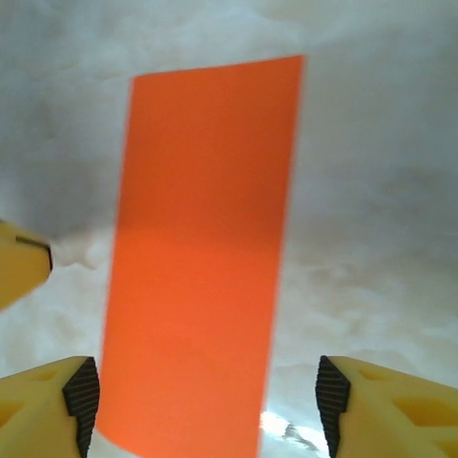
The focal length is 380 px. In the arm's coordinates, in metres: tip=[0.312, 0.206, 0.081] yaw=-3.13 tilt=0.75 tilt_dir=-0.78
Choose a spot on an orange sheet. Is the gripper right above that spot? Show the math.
Orange sheet: pixel (211, 131)
Where the gripper would land: (306, 326)
Offset right in the picture ≈ -0.045 m
Offset up in the picture ≈ 0.090 m
Picture right, in the arm's axes = (cos(yaw), sin(yaw)) = (cos(-3.13), sin(-3.13)) = (-1.000, -0.012)
Picture up, in the arm's axes = (-sin(yaw), cos(yaw)) = (0.012, -1.000)
Move = offset right × picture right + offset up × picture up = -0.045 × (-1.000, -0.012) + 0.090 × (0.012, -1.000) = (0.046, -0.089) m
Goal = tip + move = (0.312, 0.206) + (0.046, -0.089) = (0.358, 0.117) m
Length of the move = √(0.046² + (-0.089)²) = 0.100 m
Lined up (within 0.02 m)? 0.100 ≥ 0.02, so no
